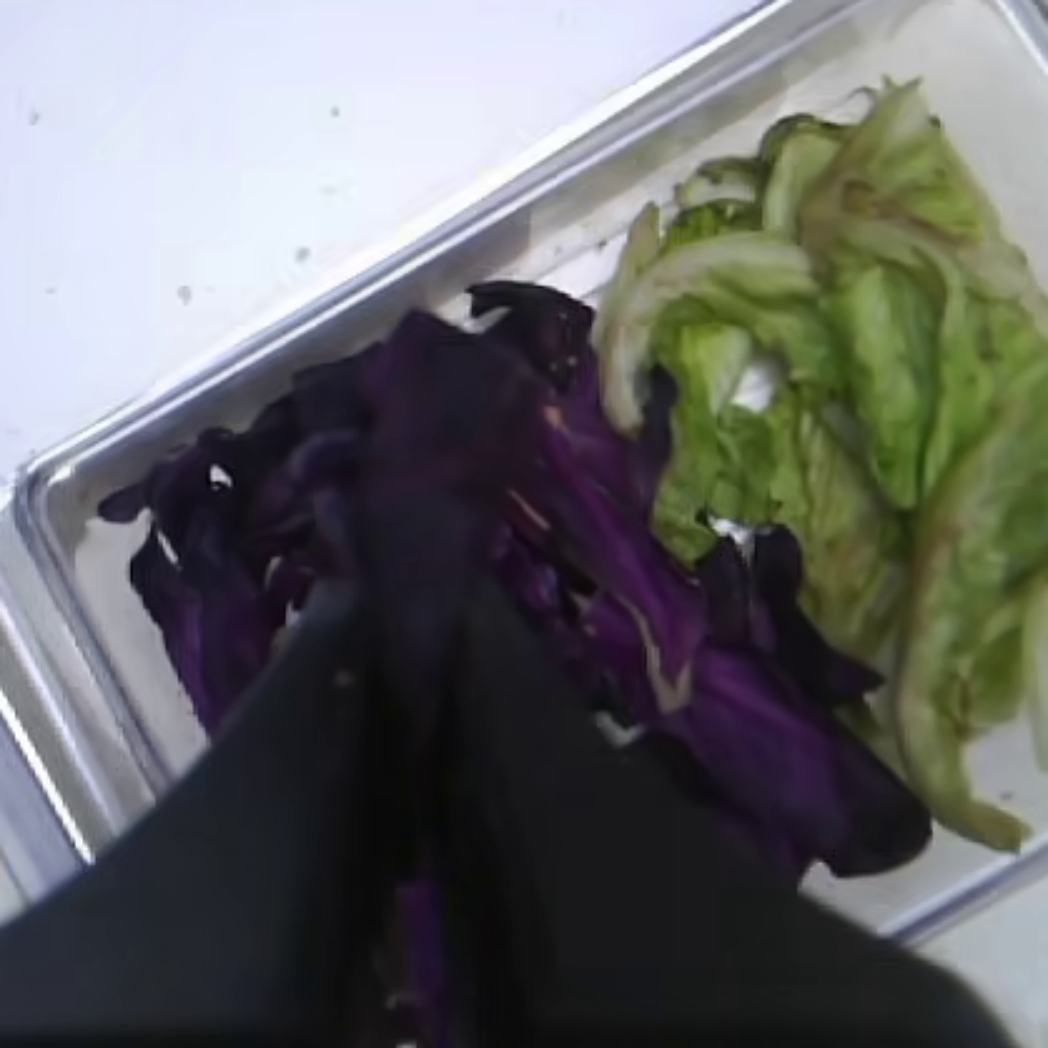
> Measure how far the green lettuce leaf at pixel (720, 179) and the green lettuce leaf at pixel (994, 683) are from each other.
Approximately 10.2 cm.
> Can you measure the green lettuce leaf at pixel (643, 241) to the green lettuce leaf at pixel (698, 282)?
Close to 1.5 cm.
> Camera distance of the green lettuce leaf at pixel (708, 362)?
23.5 cm.
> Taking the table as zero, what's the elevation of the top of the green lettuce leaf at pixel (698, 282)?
It reaches 2.5 cm.
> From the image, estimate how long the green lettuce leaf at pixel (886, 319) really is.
around 4.0 cm
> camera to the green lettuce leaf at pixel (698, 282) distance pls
It's roughly 22.6 cm from the lens.
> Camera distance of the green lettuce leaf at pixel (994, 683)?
Estimated at 20.9 cm.
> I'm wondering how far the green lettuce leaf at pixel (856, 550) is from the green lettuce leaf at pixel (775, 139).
roughly 7.9 cm
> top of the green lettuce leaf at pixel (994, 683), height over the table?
It reaches 3.2 cm.
